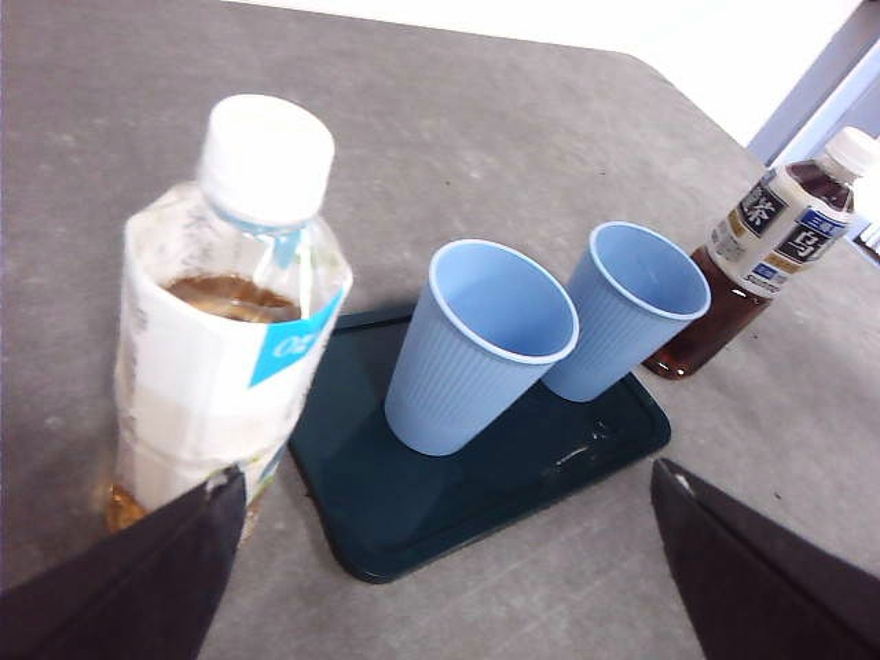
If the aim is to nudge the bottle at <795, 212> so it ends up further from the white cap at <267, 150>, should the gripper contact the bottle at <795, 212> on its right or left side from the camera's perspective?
left
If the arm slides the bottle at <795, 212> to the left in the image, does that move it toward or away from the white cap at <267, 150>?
toward
